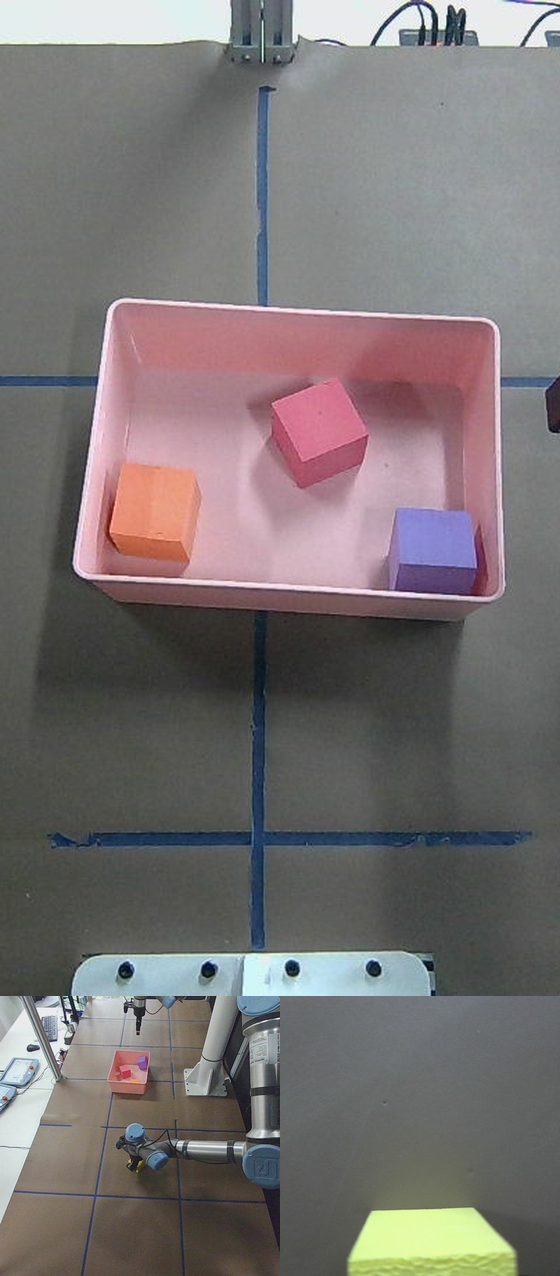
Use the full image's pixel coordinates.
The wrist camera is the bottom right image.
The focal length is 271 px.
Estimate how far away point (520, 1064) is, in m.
0.159
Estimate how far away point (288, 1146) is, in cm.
15.3
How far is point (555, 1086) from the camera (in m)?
0.160
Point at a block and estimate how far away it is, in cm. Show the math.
Pixel: (430, 1241)
Edges: (356, 1241), (506, 1241)
Span in pixels = 506 - 356 = 150 px
True span ≈ 6.0 cm
Depth = focal length × true span / span in pixels = 271 × 6.0 / 150 = 10.8 cm
